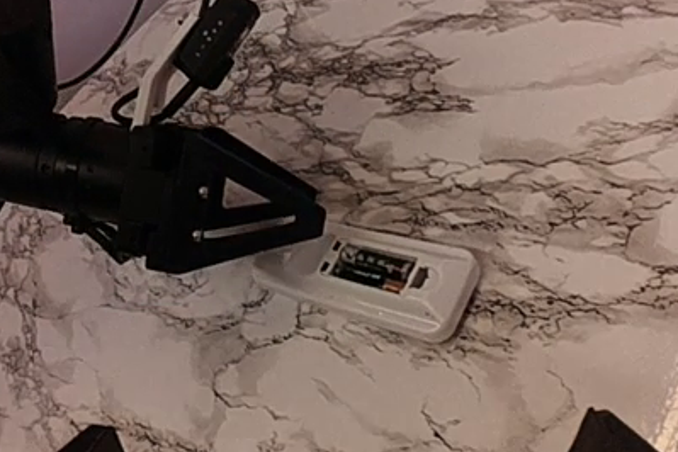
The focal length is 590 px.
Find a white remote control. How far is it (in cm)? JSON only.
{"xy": [410, 286], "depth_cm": 27.5}
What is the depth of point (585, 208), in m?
0.284
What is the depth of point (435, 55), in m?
0.424
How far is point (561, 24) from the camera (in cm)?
38.7
